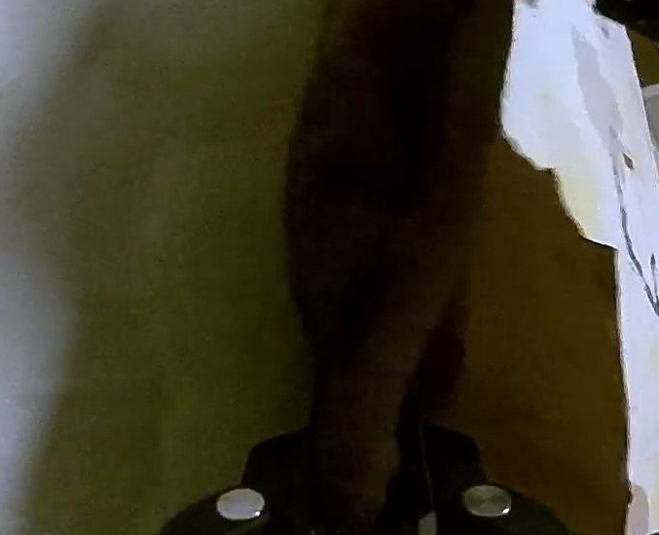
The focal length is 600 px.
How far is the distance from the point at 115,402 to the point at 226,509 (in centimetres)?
5.8

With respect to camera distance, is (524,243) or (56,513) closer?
(56,513)

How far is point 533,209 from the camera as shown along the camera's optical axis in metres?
0.347

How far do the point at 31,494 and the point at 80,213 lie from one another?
0.207 feet

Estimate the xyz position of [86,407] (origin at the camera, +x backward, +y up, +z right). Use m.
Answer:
(-0.121, -0.031, -0.053)

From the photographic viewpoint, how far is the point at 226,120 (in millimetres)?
172

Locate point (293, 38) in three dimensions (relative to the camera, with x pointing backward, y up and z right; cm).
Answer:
(-20.3, 8.1, -1.3)

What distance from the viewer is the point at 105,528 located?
11.8 centimetres

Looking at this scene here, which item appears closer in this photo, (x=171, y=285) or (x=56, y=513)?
(x=56, y=513)

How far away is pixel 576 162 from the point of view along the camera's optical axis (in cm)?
51.2

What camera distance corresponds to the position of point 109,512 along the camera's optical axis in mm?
119

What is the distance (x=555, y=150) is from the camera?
1.494ft

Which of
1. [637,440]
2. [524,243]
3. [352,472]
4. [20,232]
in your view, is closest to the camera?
[352,472]

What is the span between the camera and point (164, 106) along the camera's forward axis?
15.2cm

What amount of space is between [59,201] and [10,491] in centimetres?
6.4

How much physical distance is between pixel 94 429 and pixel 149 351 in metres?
0.024

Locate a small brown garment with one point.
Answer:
(394, 188)

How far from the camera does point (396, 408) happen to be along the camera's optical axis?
0.103 m
